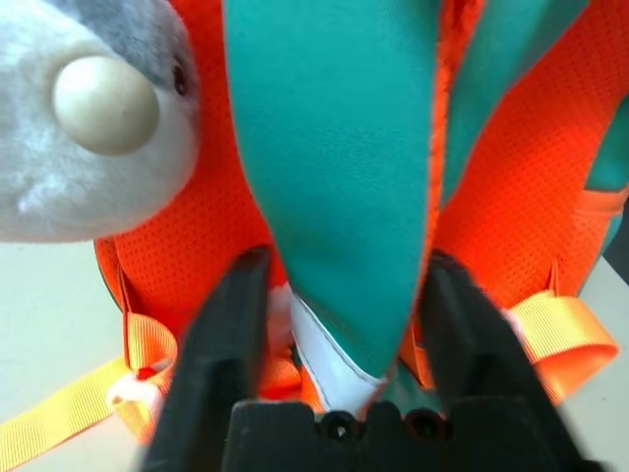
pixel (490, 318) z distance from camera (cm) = 9
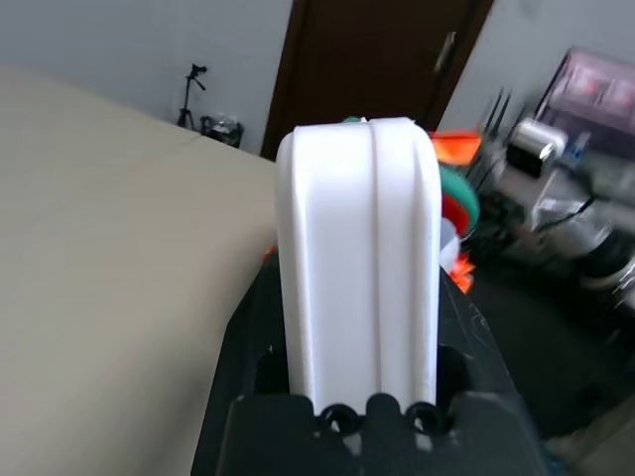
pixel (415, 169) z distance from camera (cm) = 7
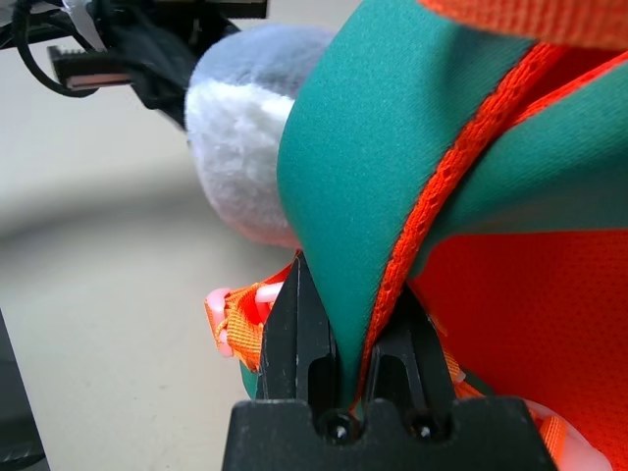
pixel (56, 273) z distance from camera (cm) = 31
